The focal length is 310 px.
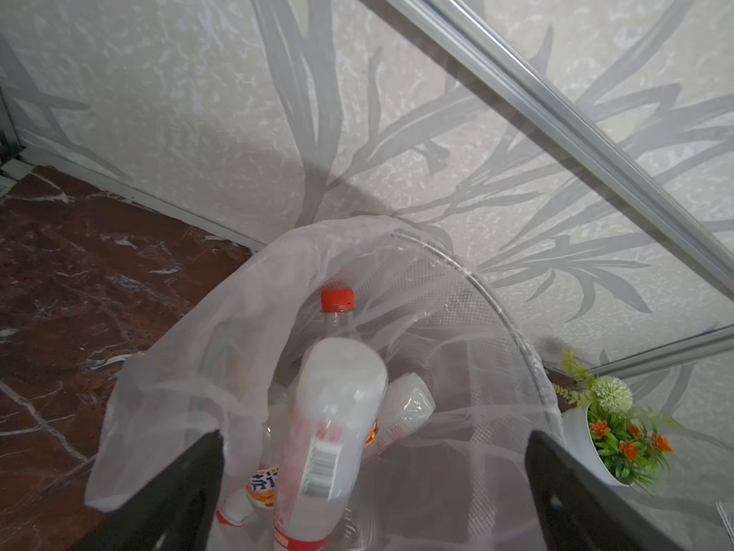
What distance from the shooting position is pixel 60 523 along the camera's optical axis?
0.28m

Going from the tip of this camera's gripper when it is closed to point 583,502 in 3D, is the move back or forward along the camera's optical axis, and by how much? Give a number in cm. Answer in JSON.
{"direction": "back", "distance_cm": 2.6}

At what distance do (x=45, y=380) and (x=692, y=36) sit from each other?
27.38 inches

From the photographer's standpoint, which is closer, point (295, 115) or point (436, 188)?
point (295, 115)

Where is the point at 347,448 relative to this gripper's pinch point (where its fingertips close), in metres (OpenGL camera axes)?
(-0.013, -0.053, -0.103)

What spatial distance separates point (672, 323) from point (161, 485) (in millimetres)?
859

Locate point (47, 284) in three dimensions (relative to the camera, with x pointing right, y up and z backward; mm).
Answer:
(-360, -10, -357)

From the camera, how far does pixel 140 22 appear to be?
1.021 ft

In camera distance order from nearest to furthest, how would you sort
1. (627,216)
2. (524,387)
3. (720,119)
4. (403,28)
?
(524,387) → (403,28) → (720,119) → (627,216)

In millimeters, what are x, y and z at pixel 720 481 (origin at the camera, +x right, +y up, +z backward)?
(655, -357, -554)

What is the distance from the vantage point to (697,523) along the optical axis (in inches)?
22.12

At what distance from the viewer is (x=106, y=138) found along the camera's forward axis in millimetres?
415

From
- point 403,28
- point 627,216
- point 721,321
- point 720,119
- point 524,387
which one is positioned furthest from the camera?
point 721,321

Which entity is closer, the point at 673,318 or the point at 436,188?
the point at 436,188

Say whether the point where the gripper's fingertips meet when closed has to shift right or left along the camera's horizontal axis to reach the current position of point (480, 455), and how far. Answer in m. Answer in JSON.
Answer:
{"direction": "right", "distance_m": 0.100}

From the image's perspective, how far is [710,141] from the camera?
0.34 metres

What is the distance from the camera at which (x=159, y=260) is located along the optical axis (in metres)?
0.43

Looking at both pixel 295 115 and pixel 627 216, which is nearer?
pixel 295 115

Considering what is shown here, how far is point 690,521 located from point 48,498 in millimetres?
977

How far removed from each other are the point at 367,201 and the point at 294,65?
0.18 metres

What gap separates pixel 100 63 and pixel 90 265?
21.5 cm

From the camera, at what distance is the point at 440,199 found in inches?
17.35

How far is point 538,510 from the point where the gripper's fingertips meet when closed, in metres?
0.05

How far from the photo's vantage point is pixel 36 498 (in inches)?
11.10

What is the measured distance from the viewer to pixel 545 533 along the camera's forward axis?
0.273 ft

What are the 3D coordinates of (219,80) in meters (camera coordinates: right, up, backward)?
(-0.164, 0.202, -0.346)

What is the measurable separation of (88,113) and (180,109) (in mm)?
123
